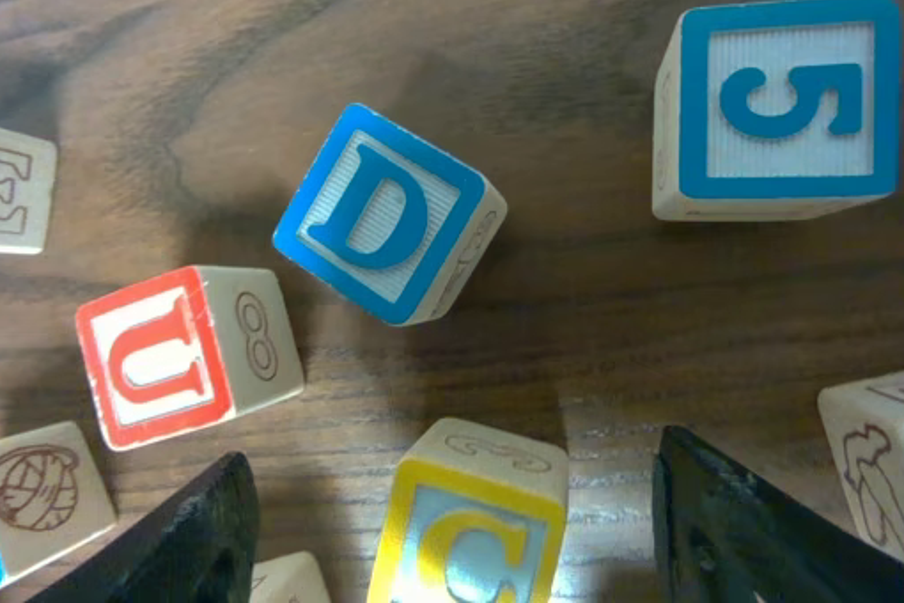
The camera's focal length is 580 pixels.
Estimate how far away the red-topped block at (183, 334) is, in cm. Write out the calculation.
Physical span ≈ 3.0 cm
Edge pixels: (166, 274), (209, 424)
Span in the image = √((209 − 166)² + (424 − 274)²) = 156 px
Distance from the camera = focal length × physical span / span in the image = 580 × 3.0 / 156 = 11.2 cm
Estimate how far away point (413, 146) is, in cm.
9.9
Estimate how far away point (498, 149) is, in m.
0.13
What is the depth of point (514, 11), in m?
0.13
